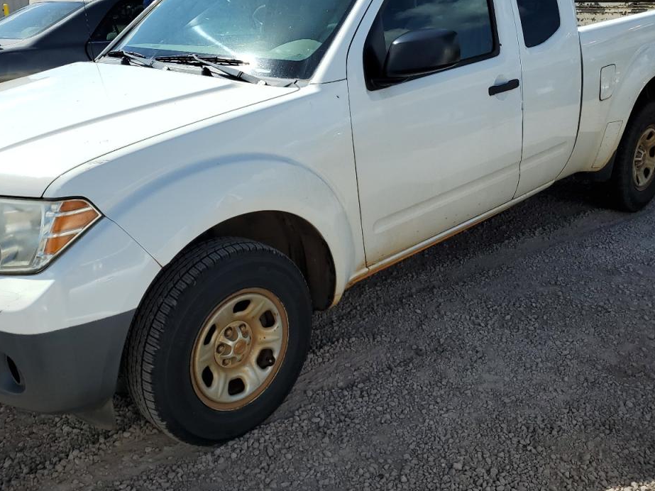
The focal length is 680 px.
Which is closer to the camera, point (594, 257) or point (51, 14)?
point (594, 257)

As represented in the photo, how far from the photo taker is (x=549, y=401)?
298 centimetres

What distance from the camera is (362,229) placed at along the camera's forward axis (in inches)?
118

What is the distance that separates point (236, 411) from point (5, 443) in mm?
958

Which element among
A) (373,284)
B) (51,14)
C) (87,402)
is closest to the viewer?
(87,402)

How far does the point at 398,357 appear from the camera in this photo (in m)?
3.32

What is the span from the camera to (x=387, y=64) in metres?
2.84

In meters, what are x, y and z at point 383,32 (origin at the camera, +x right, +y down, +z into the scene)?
(0.25, -0.94, 2.98)

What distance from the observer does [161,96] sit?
2.69 meters

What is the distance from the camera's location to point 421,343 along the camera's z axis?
135 inches

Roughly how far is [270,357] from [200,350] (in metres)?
0.37

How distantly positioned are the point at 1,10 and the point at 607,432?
2172 centimetres

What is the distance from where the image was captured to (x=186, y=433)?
252 centimetres

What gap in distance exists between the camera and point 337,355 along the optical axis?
3.35 m

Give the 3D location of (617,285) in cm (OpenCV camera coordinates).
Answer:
(168, 23, 402)

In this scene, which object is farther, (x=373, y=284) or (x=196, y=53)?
(x=373, y=284)

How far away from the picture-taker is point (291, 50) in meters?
2.89

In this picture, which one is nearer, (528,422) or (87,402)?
(87,402)

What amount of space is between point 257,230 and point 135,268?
0.81 metres

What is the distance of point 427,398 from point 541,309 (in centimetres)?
110

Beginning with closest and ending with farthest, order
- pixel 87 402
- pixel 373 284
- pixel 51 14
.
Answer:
pixel 87 402 < pixel 373 284 < pixel 51 14

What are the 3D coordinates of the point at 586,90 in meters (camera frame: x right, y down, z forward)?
(1.54, -0.93, 4.08)

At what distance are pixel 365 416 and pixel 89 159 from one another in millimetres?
1548
